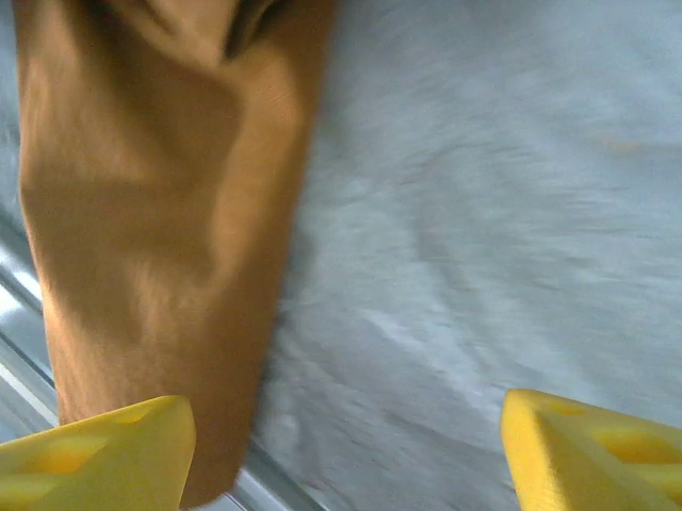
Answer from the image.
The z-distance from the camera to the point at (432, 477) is 0.155 m.
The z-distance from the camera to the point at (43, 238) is 0.155 m.
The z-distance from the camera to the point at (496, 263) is 0.133 m.
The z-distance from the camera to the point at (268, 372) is 0.167 m.
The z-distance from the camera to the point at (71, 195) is 0.153 m.
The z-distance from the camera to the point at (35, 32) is 0.155 m.
